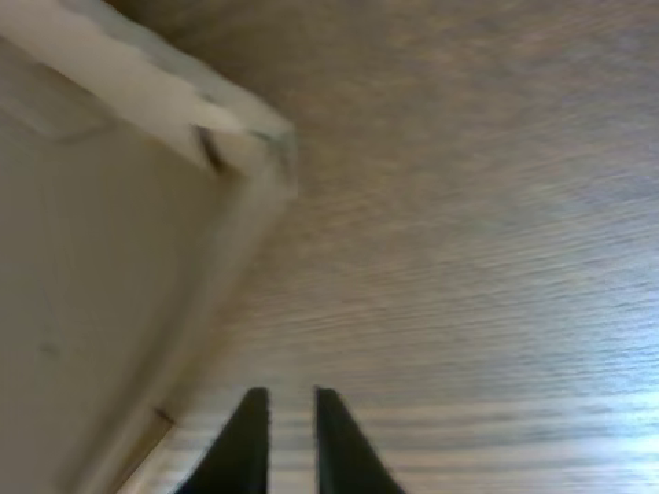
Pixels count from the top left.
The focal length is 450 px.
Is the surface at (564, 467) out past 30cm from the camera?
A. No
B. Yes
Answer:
A
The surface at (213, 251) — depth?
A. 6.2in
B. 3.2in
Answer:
A
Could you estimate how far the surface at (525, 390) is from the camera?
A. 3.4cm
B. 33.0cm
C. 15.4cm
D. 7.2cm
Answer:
C
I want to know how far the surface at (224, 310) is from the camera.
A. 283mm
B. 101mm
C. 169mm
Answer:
C
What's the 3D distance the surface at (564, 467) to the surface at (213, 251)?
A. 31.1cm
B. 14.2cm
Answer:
B
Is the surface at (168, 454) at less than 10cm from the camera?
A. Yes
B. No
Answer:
B
